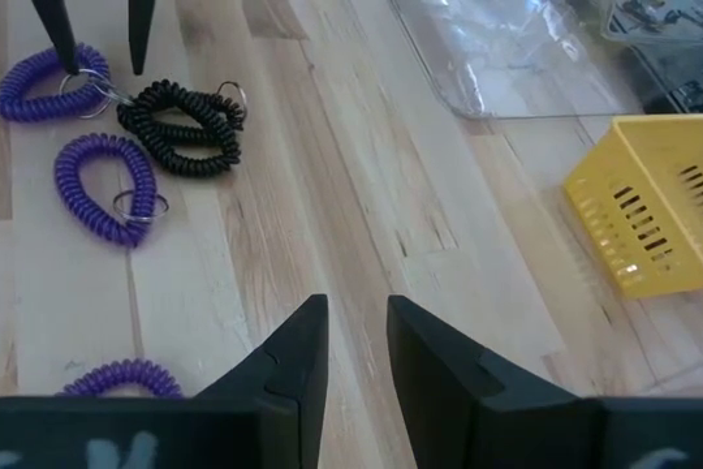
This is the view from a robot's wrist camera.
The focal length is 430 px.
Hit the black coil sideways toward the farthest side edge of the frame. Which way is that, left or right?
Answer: right
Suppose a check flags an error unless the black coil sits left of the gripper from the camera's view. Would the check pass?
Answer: yes
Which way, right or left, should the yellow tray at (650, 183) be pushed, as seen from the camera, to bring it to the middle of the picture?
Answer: left
